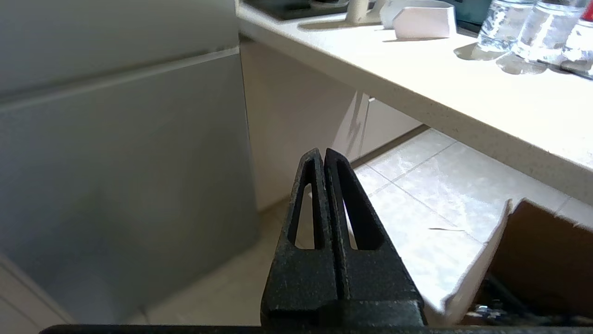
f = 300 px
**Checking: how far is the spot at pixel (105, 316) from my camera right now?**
roughly 88.5 cm

